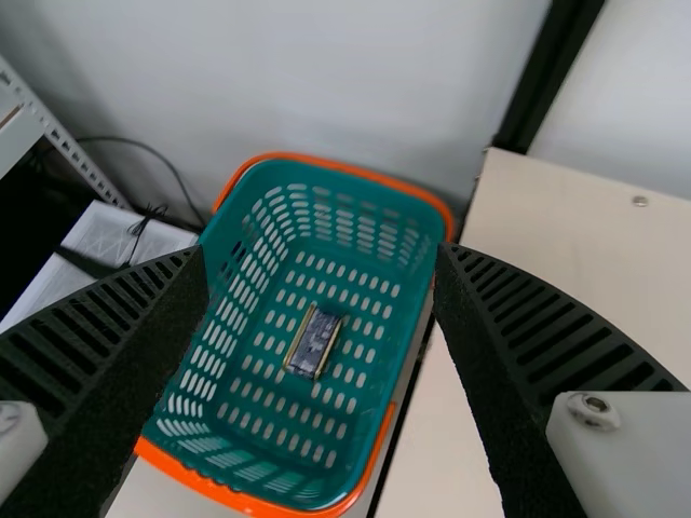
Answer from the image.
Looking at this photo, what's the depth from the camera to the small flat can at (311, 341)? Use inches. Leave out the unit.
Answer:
23.0
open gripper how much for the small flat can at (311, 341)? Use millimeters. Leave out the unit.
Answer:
52
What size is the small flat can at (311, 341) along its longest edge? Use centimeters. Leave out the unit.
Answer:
9.5
